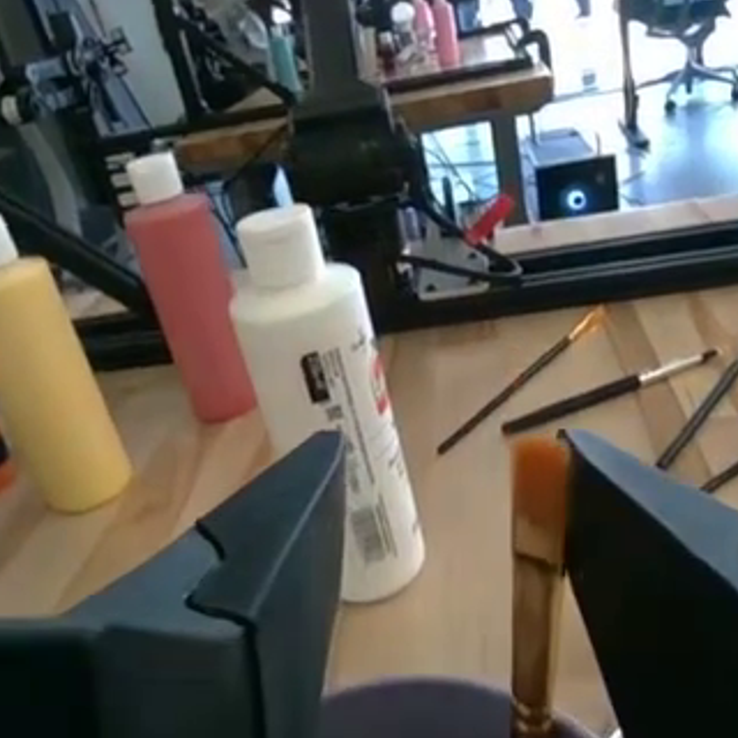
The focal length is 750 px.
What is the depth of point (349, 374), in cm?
26.7
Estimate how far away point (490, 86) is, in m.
1.397
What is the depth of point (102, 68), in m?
1.685
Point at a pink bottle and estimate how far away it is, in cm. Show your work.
Position in the image: (183, 277)
Opposite edges: (146, 154), (234, 417)
Apparent size = sqrt((234 - 146)^2 + (417 - 154)^2) = 277 px
True size ≈ 16.6 cm
Depth = focal length * true size / apparent size = 750 * 16.6 / 277 = 44.9 cm
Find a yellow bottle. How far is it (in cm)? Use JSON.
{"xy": [38, 381], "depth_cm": 37.9}
